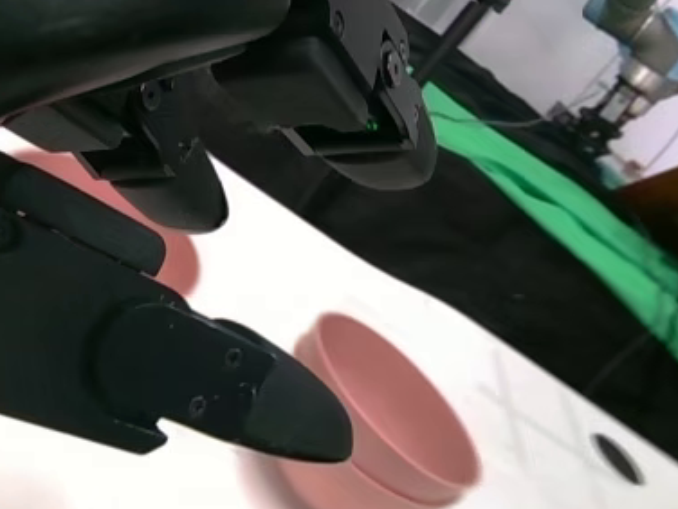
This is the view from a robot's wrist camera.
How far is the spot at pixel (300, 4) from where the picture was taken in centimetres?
Its depth is about 11.1 centimetres.

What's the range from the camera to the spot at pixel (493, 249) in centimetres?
Roughly 93.6 centimetres.

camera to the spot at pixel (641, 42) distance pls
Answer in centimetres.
About 123.8 centimetres.

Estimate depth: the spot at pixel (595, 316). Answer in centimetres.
Looks like 95.8 centimetres.

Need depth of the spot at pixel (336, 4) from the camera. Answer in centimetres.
11.3 centimetres or so.

